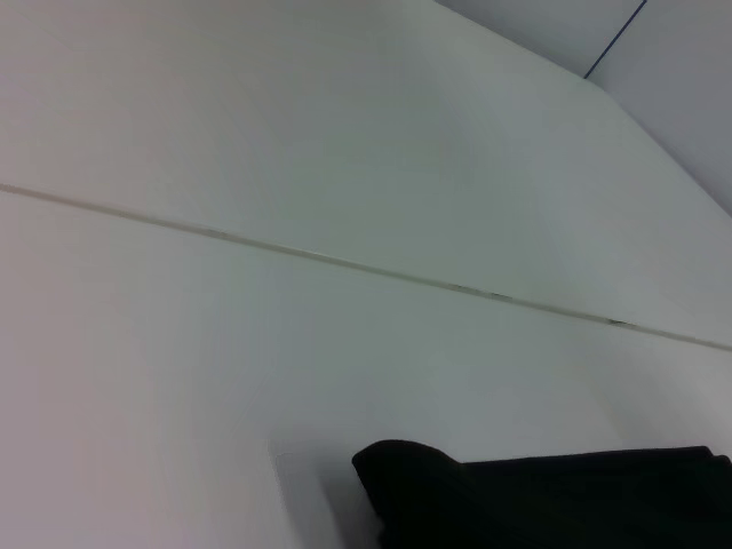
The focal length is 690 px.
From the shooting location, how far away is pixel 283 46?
510 millimetres

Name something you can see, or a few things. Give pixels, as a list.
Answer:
- shirt (514,496)

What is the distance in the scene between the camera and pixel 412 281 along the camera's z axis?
0.359 meters

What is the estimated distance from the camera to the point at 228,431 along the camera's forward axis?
22.8 cm

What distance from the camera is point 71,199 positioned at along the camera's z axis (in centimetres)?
27.2

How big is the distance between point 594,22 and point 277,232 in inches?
33.80

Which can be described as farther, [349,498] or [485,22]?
[485,22]

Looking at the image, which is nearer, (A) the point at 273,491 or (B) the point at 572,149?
(A) the point at 273,491

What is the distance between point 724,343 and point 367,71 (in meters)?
0.346

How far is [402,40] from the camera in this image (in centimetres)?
68.6

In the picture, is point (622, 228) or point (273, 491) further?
point (622, 228)

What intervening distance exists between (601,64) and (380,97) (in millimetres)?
660

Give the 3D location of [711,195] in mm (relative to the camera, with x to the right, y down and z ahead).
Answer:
(454, -107, 903)

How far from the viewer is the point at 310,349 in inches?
10.96

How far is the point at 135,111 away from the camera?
341 millimetres

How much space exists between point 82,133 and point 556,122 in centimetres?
58.1

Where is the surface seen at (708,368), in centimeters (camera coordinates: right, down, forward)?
(23.6, 6.1, 47.5)

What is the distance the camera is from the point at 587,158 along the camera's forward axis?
72.2 cm
